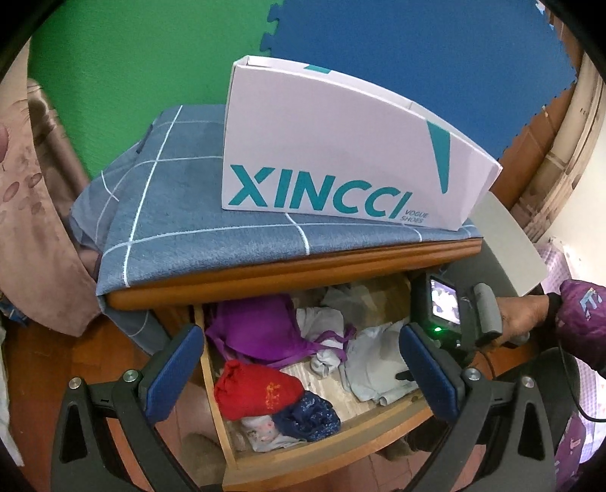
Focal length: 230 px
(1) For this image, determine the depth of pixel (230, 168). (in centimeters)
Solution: approx. 15.3 centimeters
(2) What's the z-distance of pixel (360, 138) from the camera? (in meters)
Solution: approx. 0.147 meters
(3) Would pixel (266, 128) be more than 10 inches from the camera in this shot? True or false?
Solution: false
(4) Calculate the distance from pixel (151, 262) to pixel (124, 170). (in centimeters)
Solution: approx. 37.7 centimeters
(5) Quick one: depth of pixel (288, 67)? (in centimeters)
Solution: approx. 25.4 centimeters
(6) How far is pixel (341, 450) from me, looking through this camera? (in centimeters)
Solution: approx. 17.3 centimeters
